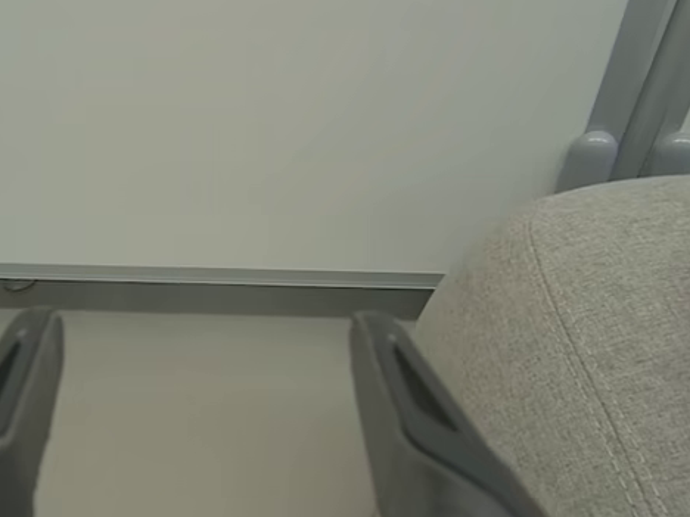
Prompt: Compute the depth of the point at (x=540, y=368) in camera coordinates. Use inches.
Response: 12.5

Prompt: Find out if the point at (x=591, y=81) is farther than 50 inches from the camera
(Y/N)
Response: N

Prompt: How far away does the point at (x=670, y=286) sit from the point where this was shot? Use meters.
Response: 0.324

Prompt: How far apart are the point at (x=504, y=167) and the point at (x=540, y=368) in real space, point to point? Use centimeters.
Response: 38.6

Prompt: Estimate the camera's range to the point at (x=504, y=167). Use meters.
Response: 0.679

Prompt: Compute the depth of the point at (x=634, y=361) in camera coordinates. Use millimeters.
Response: 300

